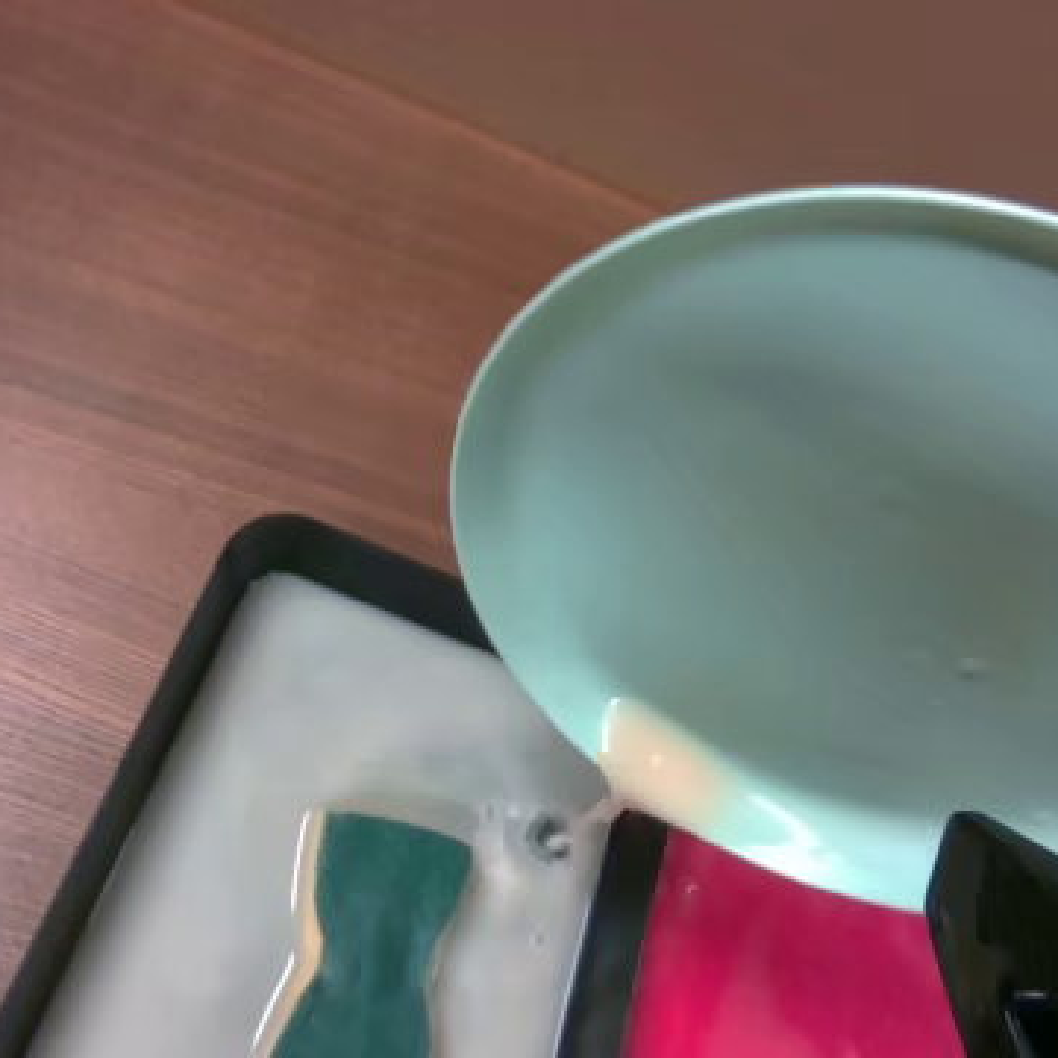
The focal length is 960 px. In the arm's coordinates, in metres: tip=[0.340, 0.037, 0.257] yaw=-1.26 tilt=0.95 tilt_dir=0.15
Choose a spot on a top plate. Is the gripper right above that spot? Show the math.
Top plate: at (921, 486)
Spot straight below the gripper: (279, 970)
Gap right in the picture ~ 0.098 m
Gap up in the picture ~ 0.077 m
Picture right, in the arm's axes = (cos(yaw), sin(yaw)) = (cos(-1.26), sin(-1.26)) = (0.306, -0.952)
Picture up, in the arm's axes = (-sin(yaw), cos(yaw)) = (0.952, 0.306)
Move = gap right * picture right + gap up * picture up = 0.098 * (0.306, -0.952) + 0.077 * (0.952, 0.306) = (0.103, -0.070) m
New position = tip + move = (0.340, 0.037) + (0.103, -0.070) = (0.443, -0.033) m
Length of the move = sqrt(0.103**2 + (-0.070)**2) = 0.125 m
Lined up (within 0.02 m)? 0.125 >= 0.02, so no
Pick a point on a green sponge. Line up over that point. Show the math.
Green sponge: at (380, 868)
Spot straight below the gripper: (279, 970)
Gap right in the picture ~ 0.030 m
Gap up in the picture ~ 0.031 m
Picture right, in the arm's axes = (cos(yaw), sin(yaw)) = (cos(-1.26), sin(-1.26)) = (0.306, -0.952)
Picture up, in the arm's axes = (-sin(yaw), cos(yaw)) = (0.952, 0.306)
Move = gap right * picture right + gap up * picture up = 0.030 * (0.306, -0.952) + 0.031 * (0.952, 0.306) = (0.039, -0.019) m
New position = tip + move = (0.340, 0.037) + (0.039, -0.019) = (0.379, 0.018) m
Length of the move = sqrt(0.039**2 + (-0.019)**2) = 0.043 m
Lined up to begin with (within 0.02 m)? 0.043 >= 0.02, so no
